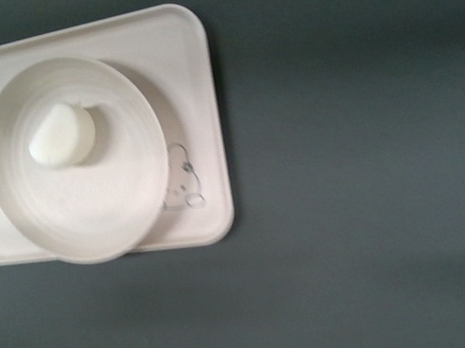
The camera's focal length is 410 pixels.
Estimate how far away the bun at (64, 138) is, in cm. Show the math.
True span ≈ 6.1 cm
Edges: (51, 167), (79, 106)
Span in pixels = √((79 - 51)² + (167 - 106)²) = 67 px
Distance = focal length · true span / span in pixels = 410 · 6.1 / 67 = 37.3 cm
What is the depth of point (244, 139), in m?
0.38
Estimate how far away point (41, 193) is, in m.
0.43
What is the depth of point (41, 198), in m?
0.43
